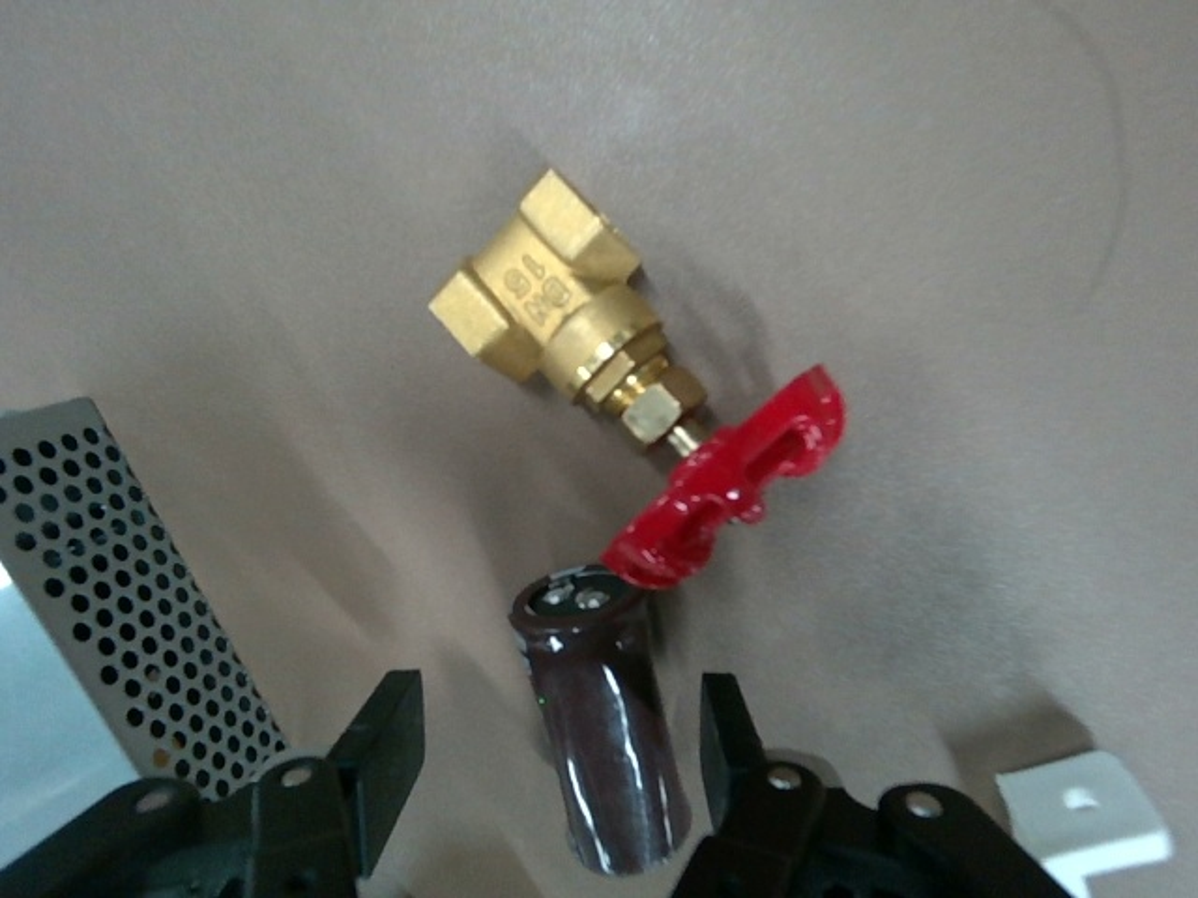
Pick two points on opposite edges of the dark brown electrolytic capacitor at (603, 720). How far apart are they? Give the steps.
True span ≈ 2.4 cm
Endpoints: (548, 736), (660, 704)
Span in pixels = sqrt((660 - 548)^2 + (736 - 704)^2) = 116 px
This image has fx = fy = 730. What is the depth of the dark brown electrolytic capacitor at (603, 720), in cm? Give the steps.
Distance = focal length * true span / span in pixels = 730 * 2.4 / 116 = 15.1 cm
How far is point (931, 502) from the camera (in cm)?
15.6
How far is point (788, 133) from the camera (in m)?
0.139
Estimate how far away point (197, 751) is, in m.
0.165
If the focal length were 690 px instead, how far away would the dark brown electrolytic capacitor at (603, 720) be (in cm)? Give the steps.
Distance = focal length * true span / span in pixels = 690 * 2.4 / 116 = 14.3 cm
